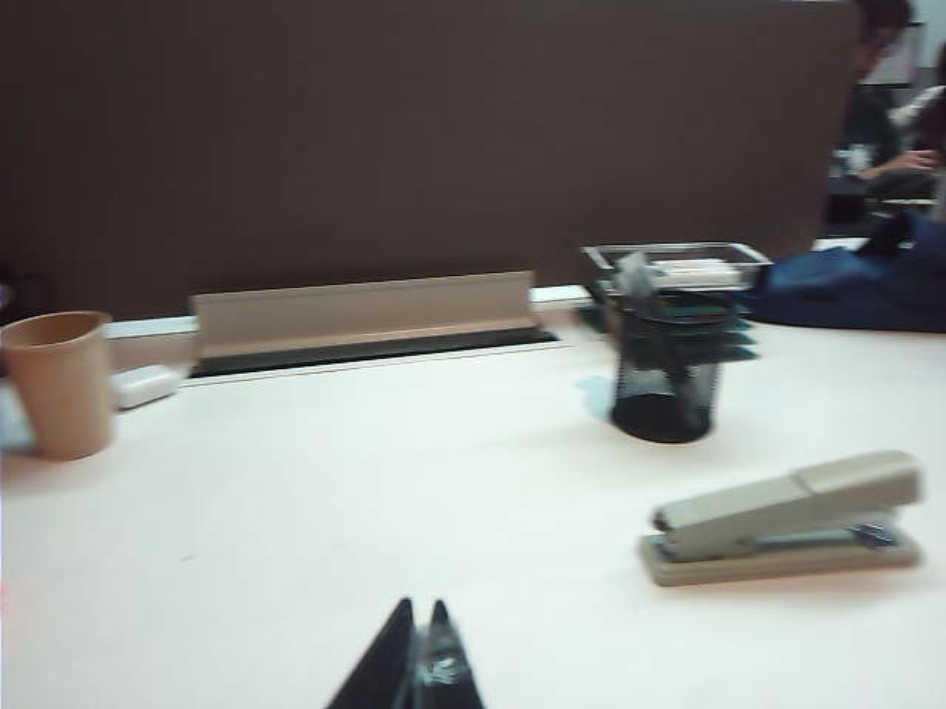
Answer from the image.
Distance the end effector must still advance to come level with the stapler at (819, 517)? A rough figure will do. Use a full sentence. Along the gripper's pointing direction, the stapler at (819, 517) lies ahead of the fingertips by 21 cm.
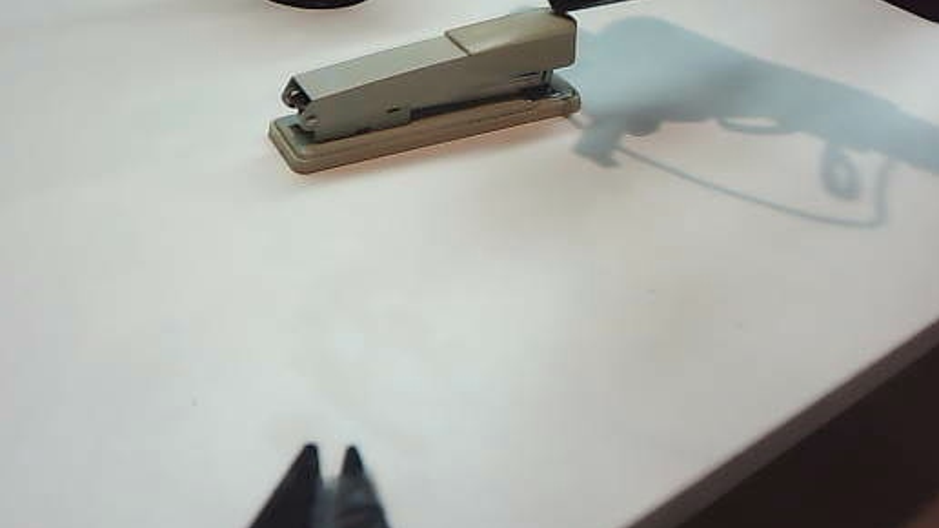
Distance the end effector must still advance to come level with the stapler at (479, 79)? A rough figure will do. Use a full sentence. Along the gripper's pointing direction, the stapler at (479, 79) lies ahead of the fingertips by 28 cm.
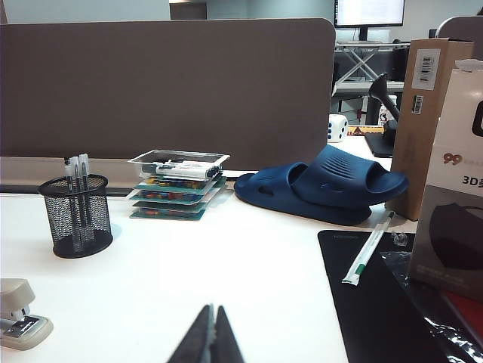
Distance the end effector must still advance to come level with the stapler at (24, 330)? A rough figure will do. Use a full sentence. Along the gripper's pointing direction, the stapler at (24, 330) lies ahead of the fingertips by 15 cm.
